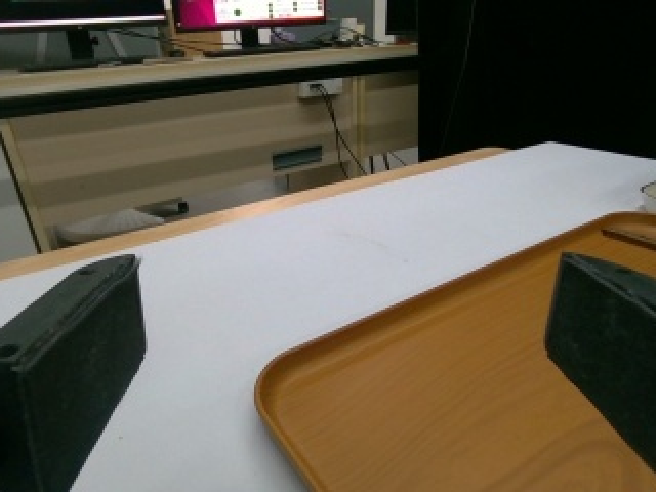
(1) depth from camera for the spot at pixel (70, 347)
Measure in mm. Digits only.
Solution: 64
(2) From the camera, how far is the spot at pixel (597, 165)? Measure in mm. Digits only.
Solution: 585
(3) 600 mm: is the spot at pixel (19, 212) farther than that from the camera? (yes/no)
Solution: yes
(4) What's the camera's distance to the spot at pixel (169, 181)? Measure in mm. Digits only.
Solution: 1396
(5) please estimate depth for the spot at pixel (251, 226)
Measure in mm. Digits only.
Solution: 437
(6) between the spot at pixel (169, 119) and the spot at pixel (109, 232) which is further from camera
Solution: spot at pixel (109, 232)
